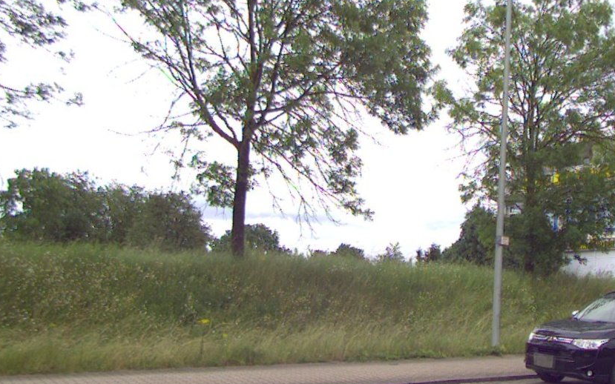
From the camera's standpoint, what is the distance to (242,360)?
13820 millimetres

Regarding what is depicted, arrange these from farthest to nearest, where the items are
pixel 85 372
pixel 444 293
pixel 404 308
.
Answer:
pixel 444 293, pixel 404 308, pixel 85 372

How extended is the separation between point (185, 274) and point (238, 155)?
4072mm

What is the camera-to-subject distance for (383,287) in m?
19.9

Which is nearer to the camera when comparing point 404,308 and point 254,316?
point 254,316

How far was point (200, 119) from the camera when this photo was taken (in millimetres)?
20714

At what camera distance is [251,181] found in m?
20.7

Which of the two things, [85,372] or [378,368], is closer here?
[85,372]

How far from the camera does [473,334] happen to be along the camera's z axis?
16872mm

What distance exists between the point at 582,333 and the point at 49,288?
431 inches

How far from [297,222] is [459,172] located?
7.85m

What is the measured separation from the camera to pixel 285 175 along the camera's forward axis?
2163 centimetres

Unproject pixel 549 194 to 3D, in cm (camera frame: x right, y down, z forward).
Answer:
(827, 7, 2466)

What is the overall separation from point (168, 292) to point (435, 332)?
20.4 ft

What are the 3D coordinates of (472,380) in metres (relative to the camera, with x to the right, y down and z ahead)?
(2.89, 3.15, 12.34)

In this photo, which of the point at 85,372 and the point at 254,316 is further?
the point at 254,316

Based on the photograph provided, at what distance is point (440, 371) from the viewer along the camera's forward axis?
12653 mm

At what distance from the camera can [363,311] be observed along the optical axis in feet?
61.1

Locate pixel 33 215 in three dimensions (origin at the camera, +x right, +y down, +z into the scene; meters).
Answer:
(-28.97, 2.53, 79.84)

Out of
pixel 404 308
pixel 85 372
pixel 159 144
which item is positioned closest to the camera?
pixel 85 372

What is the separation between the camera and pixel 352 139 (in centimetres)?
1720

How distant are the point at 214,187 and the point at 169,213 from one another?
46.2 m

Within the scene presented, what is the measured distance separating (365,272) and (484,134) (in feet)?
27.6
